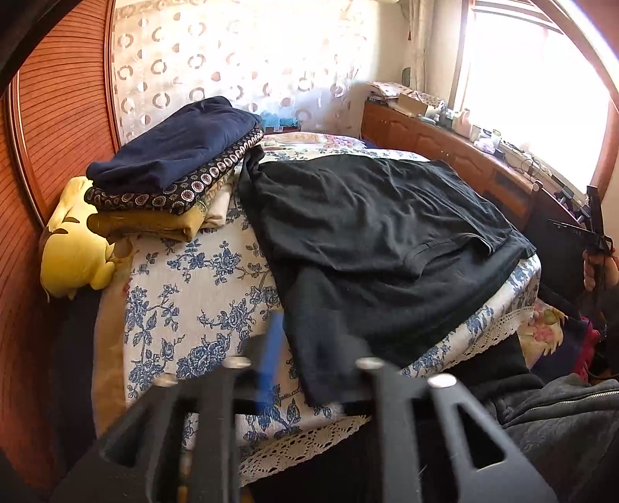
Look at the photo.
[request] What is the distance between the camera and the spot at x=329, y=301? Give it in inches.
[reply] Measured from the camera, the spot at x=329, y=301 is 8 inches away.
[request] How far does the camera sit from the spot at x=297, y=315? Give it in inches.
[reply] From the lens, the spot at x=297, y=315 is about 8 inches away.
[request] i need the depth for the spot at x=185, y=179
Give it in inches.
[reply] The spot at x=185, y=179 appears at a camera distance of 9 inches.
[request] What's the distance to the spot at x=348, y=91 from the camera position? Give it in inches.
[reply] The spot at x=348, y=91 appears at a camera distance of 72 inches.
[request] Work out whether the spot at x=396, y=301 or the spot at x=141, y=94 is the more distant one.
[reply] Between the spot at x=396, y=301 and the spot at x=141, y=94, the one lying at greater depth is the spot at x=141, y=94.
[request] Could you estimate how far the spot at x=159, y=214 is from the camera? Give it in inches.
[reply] The camera sees the spot at x=159, y=214 at a depth of 9 inches.
